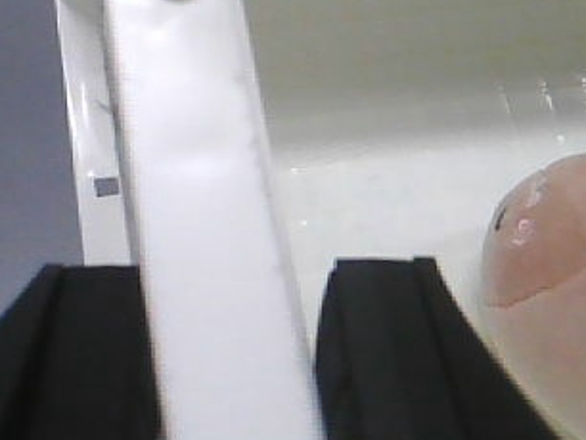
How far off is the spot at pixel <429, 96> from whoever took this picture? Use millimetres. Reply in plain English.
The spot at pixel <429, 96> is at a depth of 353 mm.
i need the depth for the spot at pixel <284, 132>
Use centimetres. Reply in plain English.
From the lens, the spot at pixel <284, 132> is about 35.1 cm away.
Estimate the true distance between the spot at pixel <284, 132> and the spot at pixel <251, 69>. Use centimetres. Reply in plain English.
The spot at pixel <284, 132> and the spot at pixel <251, 69> sit about 25.3 cm from each other.
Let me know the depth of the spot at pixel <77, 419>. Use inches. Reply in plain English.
The distance from the camera to the spot at pixel <77, 419> is 3.3 in.
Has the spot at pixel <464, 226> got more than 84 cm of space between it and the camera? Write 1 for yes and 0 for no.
0
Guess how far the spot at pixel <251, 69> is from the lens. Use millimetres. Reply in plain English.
Seen from the camera, the spot at pixel <251, 69> lies at a depth of 100 mm.
